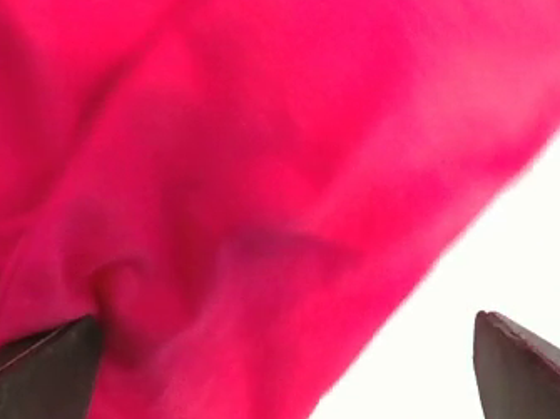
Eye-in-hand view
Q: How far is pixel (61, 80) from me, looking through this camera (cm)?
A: Approximately 11.9 cm.
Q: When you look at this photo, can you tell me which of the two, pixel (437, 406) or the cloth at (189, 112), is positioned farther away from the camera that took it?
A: Pixel (437, 406).
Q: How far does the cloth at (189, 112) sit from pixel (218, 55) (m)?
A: Approximately 0.012 m.
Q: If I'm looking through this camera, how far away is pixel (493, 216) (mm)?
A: Approximately 177 mm.
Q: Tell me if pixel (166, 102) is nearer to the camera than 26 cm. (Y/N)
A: Y.
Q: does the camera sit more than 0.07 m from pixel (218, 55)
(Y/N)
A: Y.
